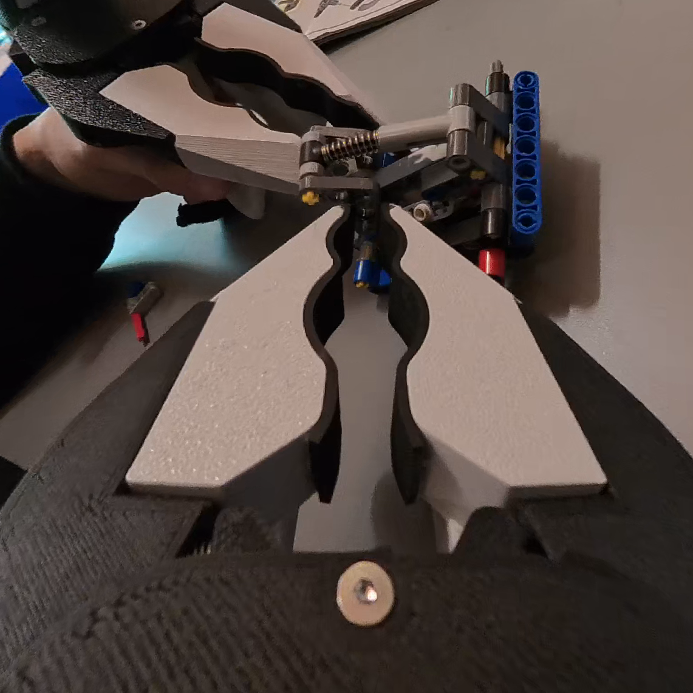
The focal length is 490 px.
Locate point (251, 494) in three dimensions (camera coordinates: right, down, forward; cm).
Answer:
(-1.3, 1.8, 7.1)

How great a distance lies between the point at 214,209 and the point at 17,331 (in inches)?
6.54

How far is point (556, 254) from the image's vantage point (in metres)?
0.14

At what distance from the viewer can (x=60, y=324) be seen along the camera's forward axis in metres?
0.35

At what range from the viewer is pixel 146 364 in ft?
0.28

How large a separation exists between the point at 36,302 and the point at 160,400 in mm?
309

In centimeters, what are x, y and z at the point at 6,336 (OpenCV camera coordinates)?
(-22.6, -1.1, 33.9)

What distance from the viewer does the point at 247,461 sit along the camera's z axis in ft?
0.23

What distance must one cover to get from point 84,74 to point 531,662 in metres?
0.21

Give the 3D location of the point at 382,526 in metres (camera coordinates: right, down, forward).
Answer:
(0.010, 0.048, 0.149)

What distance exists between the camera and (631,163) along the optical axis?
13.8 centimetres

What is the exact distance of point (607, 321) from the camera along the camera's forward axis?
12.8 centimetres

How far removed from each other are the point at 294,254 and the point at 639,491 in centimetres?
7.5

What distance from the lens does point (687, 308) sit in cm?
11.7

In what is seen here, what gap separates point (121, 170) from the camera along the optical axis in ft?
0.75

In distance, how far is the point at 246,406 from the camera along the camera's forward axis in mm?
78
